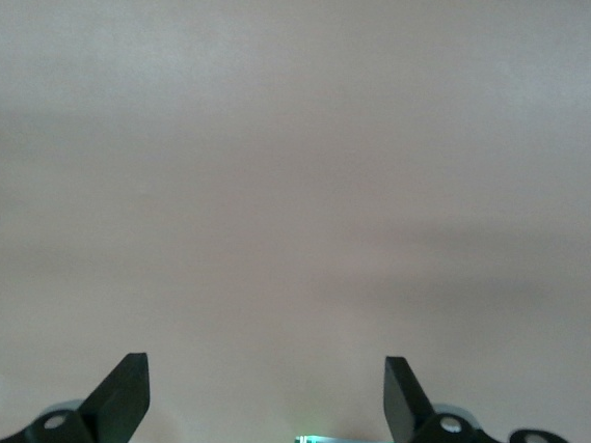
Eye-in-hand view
what is distance between the spot at (117, 272) and the spot at (491, 293)
(in centimeters) 57cm
what is distance between the spot at (555, 70) and the spot at (108, 424)
(in centimeters) 62cm
what is distance between the spot at (14, 343) and the spot at (516, 442)
(in centimeters) 78cm
Which is farther away in this picture, the spot at (117, 272) or the spot at (516, 442)? The spot at (117, 272)
Is the spot at (491, 293) more remote from the camera than the spot at (108, 424)? Yep
How far does the spot at (555, 70) lie from the point of view of this shot in centimeters? 52cm
Can you tell if the spot at (140, 325) is more than 30cm away from the camera? Yep
i need the depth for the spot at (14, 343)
(in centimeters) 66cm
